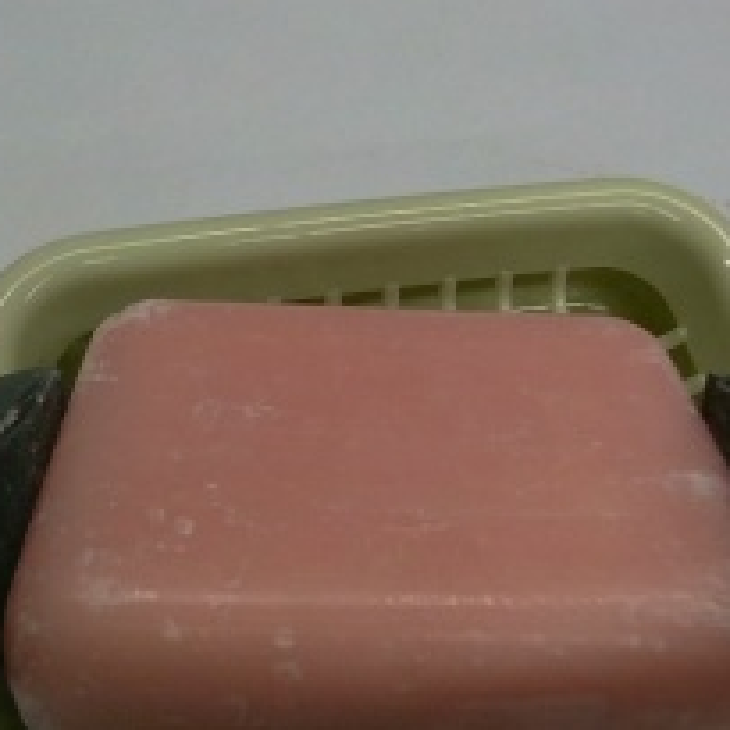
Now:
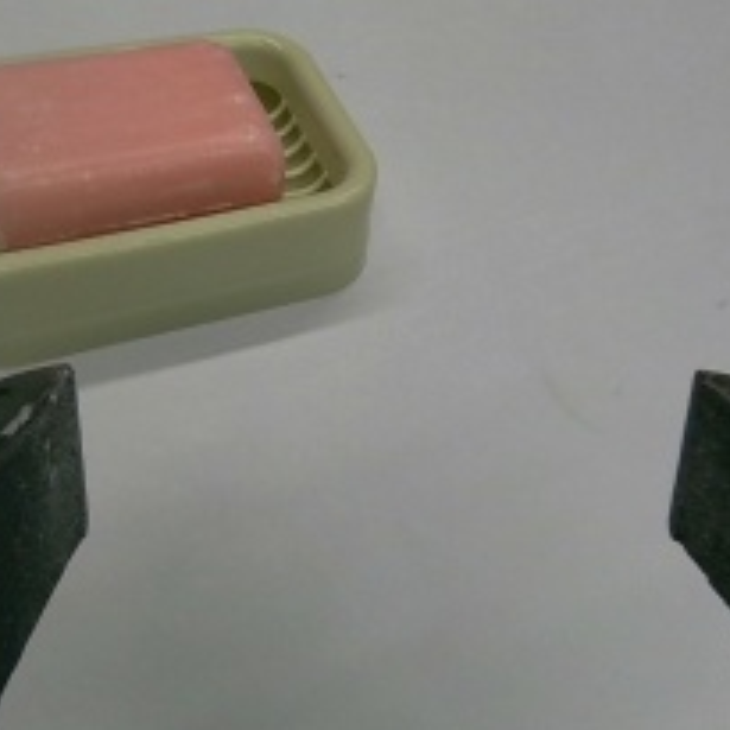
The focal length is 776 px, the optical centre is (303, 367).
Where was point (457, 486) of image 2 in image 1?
out of view
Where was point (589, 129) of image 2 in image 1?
out of view
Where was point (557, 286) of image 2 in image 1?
out of view
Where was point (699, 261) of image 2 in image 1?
out of view
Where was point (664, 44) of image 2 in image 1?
out of view
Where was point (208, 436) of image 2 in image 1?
out of view
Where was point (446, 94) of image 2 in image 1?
out of view
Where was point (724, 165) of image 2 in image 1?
out of view
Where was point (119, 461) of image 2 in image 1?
out of view
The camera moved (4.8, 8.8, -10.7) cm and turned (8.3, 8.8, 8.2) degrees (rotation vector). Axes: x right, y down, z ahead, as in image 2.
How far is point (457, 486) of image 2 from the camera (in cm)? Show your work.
Match in image 1: out of view, so can't triangulate
Depth: about 19.3 cm
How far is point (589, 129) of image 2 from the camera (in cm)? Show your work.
Match in image 1: out of view, so can't triangulate
Depth: about 28.5 cm
